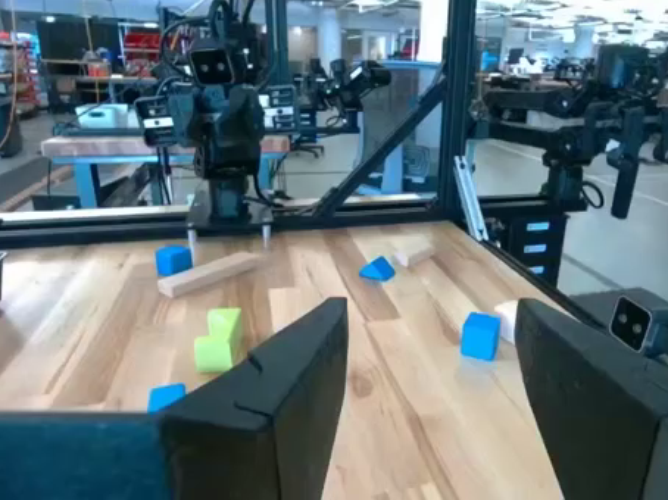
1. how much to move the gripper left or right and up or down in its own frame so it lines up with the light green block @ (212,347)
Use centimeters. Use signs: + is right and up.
[-16.9, -17.0]
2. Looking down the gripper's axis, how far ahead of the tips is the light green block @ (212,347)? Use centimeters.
25.2
